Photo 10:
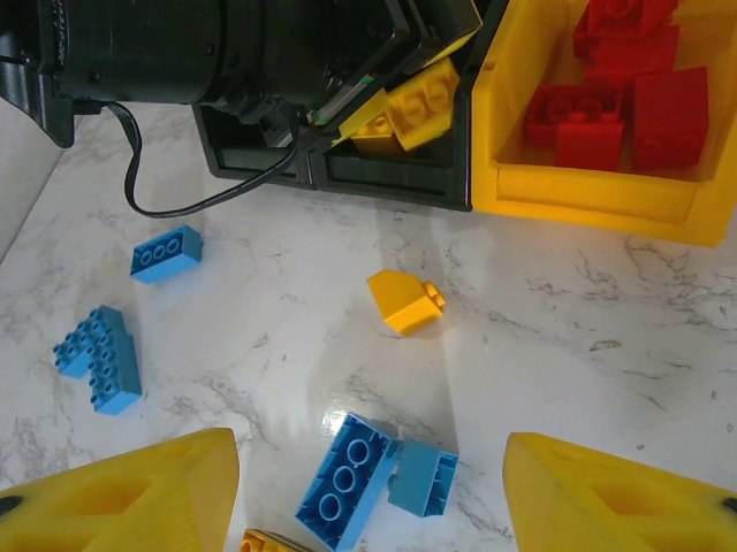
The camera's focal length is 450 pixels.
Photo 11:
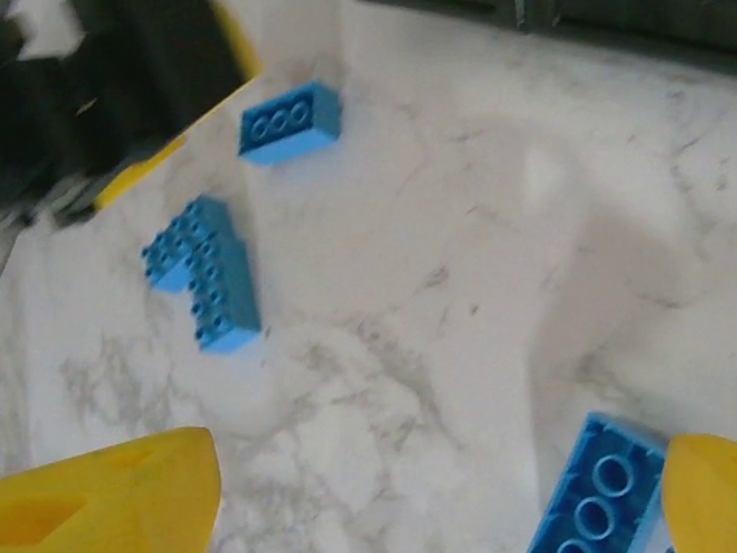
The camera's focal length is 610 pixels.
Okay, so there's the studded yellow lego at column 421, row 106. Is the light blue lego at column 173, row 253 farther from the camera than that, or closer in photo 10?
farther
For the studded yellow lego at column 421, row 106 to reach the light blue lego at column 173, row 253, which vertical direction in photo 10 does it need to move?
down
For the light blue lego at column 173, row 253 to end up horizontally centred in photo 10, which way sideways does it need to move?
right
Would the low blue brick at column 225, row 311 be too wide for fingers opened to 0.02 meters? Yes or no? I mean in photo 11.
yes
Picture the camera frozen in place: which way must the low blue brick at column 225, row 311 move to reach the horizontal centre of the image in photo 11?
right
